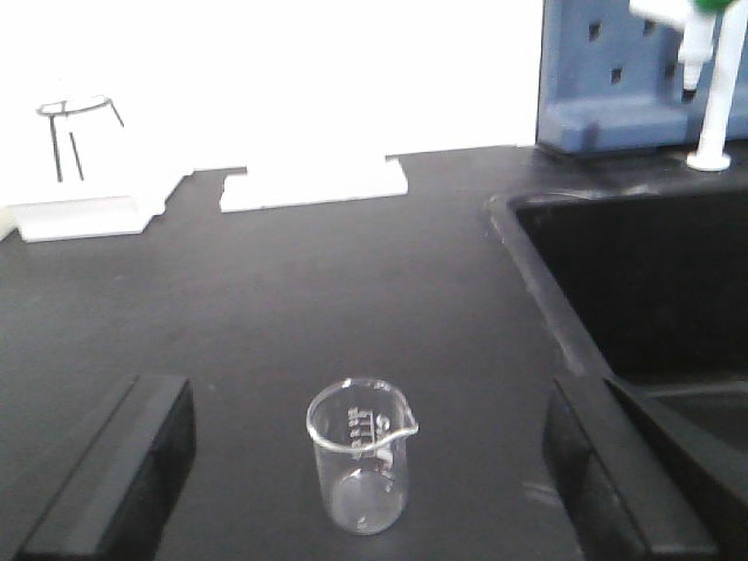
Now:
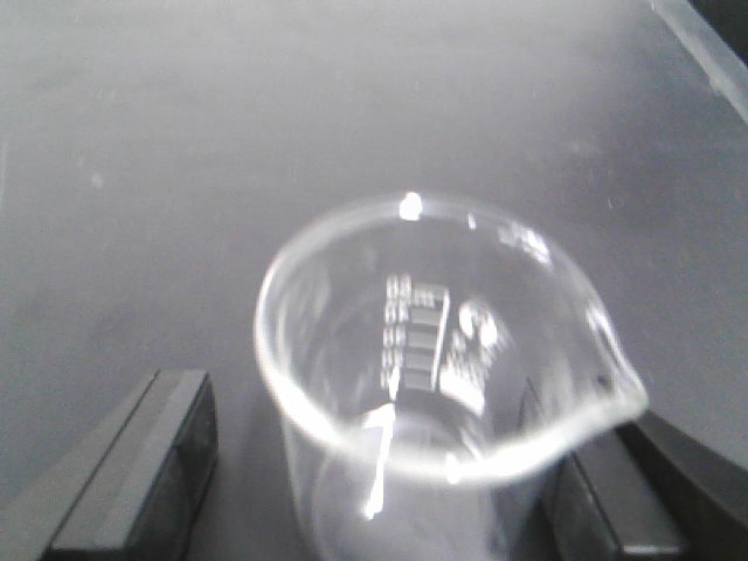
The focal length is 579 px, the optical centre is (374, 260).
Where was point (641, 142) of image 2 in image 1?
[482, 330]
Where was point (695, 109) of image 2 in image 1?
[514, 306]
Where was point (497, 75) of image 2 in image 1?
[412, 299]
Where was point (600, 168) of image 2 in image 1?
[460, 347]
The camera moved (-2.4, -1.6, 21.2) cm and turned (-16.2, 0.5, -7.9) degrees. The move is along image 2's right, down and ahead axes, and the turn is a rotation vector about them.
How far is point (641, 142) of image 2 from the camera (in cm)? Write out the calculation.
In image 1: (482, 330)
Lens distortion: small
Corrected for the turn = (482, 330) rotated by (16.2, -0.5, 7.9) degrees = (478, 180)
Shift in x = 478 − 641 = -163 px
Pixels from centre = 478 − 374 = 104 px
Depth = (focal length × move right − pixels from centre × move ahead) ÷ shift = (579 × (-2.4) − 104 × 21.2) ÷ (-163) = (-1389.6 − 2204.8) ÷ (-163) = -3594.4 ÷ (-163) = 22.1 cm
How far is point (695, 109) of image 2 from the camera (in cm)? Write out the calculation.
In image 1: (514, 306)
Lens distortion: small
Corrected for the turn = (514, 306) rotated by (16.2, -0.5, 7.9) degrees = (514, 160)
Shift in x = 514 − 695 = -181 px
Pixels from centre = 514 − 374 = 140 px
Depth = (focal length × move right − pixels from centre × move ahead) ÷ shift = (579 × (-2.4) − 140 × 21.2) ÷ (-181) = (-1389.6 − 2968) ÷ (-181) = -4357.6 ÷ (-181) = 24.1 cm
